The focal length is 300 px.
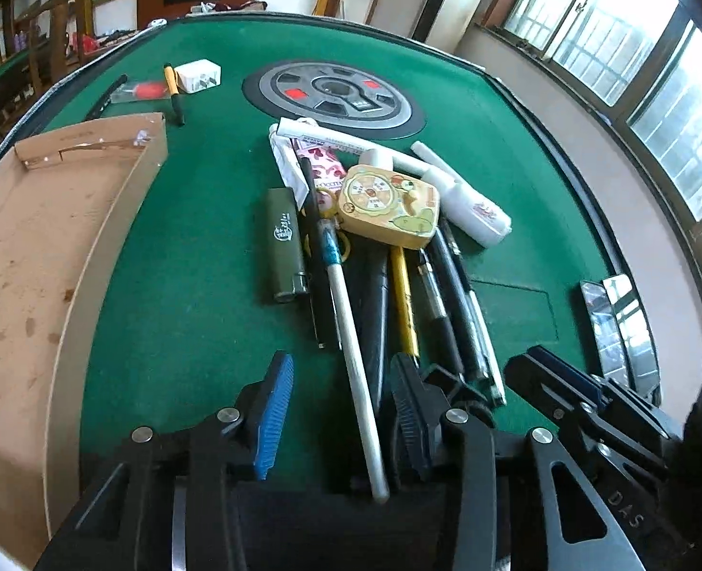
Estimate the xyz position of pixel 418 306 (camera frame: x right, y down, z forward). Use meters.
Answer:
(0.044, 0.013, 0.189)

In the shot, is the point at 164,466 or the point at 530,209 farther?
the point at 530,209

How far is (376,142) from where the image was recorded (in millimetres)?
274

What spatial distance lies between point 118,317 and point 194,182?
0.362ft

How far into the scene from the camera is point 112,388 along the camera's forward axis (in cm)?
10.9

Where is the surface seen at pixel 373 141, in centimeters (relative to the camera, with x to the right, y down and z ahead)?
(2.3, -14.4, 27.3)

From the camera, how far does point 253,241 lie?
0.178 m

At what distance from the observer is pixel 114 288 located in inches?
5.22

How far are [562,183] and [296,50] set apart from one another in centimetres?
52.2

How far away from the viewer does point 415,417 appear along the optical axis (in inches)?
3.24

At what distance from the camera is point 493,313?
21.3cm

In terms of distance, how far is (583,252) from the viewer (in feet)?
1.095

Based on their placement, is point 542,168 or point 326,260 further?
point 542,168

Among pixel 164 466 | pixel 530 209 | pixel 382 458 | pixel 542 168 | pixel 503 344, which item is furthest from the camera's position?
pixel 542 168

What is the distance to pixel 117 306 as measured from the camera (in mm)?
129

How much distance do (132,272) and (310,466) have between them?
14.8cm

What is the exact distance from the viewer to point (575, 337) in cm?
24.0

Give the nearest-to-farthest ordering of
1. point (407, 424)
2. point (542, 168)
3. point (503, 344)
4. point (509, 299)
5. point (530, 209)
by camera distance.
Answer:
point (407, 424) < point (503, 344) < point (509, 299) < point (530, 209) < point (542, 168)

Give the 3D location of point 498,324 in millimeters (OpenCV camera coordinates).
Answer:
(115, 30, 210)

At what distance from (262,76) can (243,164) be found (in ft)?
0.611

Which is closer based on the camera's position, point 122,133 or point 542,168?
point 122,133

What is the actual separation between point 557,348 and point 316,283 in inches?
8.94

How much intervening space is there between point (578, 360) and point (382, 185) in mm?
255
